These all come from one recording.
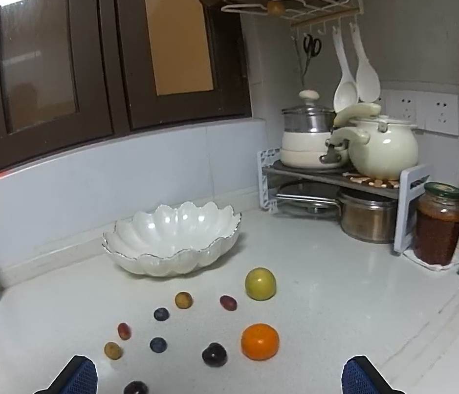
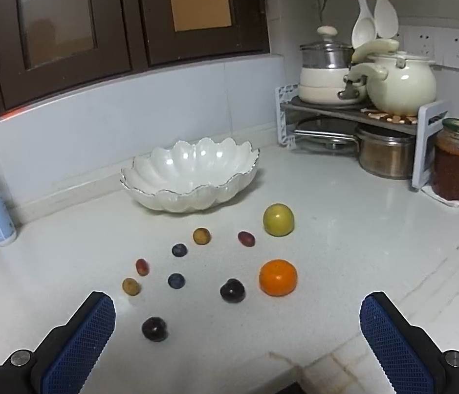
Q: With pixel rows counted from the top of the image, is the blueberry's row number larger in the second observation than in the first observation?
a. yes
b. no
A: b
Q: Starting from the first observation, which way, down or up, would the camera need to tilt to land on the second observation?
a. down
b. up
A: a
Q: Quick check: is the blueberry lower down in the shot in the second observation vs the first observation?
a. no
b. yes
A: a
